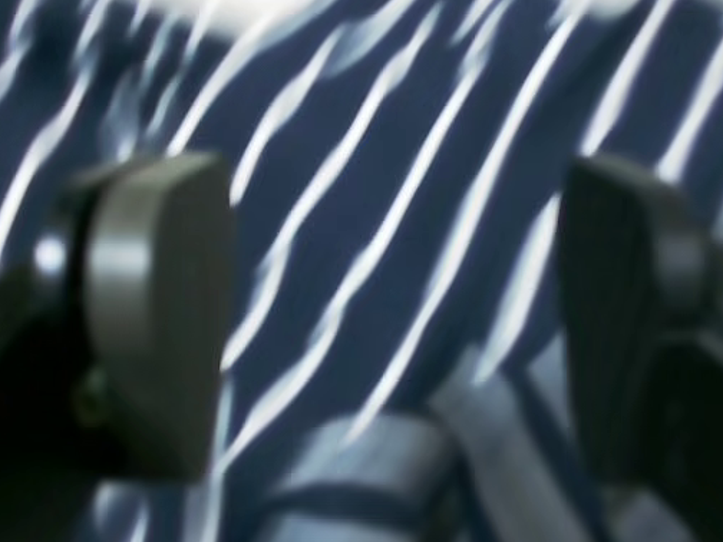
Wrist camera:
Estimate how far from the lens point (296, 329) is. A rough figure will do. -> 26 cm
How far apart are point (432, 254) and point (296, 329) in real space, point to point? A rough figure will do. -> 5 cm
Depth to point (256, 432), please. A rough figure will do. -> 25 cm
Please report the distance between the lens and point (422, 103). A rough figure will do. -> 28 cm
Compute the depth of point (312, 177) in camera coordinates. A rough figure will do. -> 28 cm
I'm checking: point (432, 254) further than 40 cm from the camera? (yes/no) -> no
